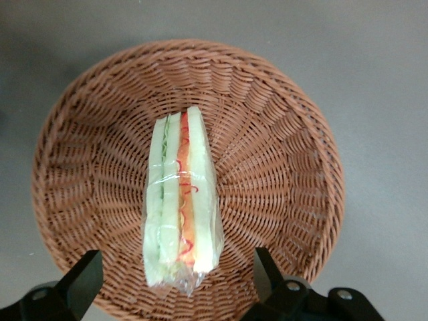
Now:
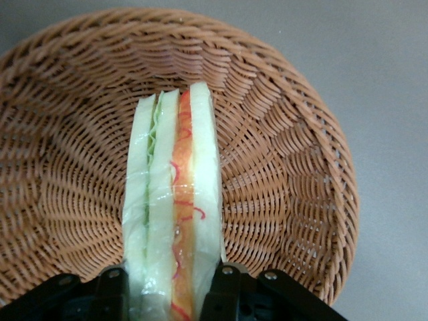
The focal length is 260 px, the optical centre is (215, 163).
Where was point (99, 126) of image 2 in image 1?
[136, 131]
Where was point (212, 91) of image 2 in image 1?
[221, 95]
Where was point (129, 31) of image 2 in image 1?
[156, 58]
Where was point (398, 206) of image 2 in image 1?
[383, 172]
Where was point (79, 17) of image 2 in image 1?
[121, 53]
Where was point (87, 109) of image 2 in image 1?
[125, 119]
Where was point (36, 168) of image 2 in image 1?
[89, 169]
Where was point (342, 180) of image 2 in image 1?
[327, 153]
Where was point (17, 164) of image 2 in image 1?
[77, 167]
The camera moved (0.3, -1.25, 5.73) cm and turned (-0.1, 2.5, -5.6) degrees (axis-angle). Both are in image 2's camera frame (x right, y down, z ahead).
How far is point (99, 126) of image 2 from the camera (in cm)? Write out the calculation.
In image 1: (136, 131)
Lens distortion: small
With the camera's turn undone = (136, 131) rotated by (0.1, -2.5, 5.6) degrees = (127, 122)
Disparity in x = 127 - 99 = 28 px
Pixels from centre = 127 - 215 = -88 px
Depth = (focal length · move right - pixels from centre · move ahead) / disparity = (260 · 0.3 - (-88) · 5.73) / 28 = (78 - (-504.24)) / 28 = 582.24 / 28 = 20.8 cm
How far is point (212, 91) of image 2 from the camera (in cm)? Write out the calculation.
In image 1: (221, 95)
Lens distortion: small
With the camera's turn undone = (221, 95) rotated by (0.1, -2.5, 5.6) degrees = (216, 95)
Disparity in x = 216 - 212 = 4 px, too small to triangulate
Depth by eye ≈ 20.7 cm
